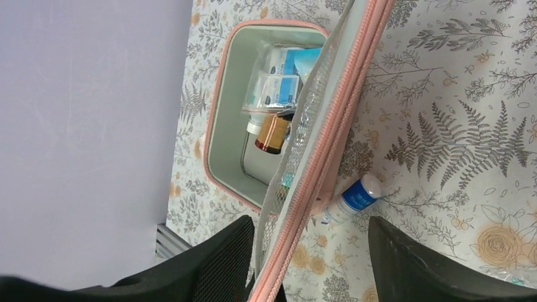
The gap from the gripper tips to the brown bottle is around 35.7 centimetres.
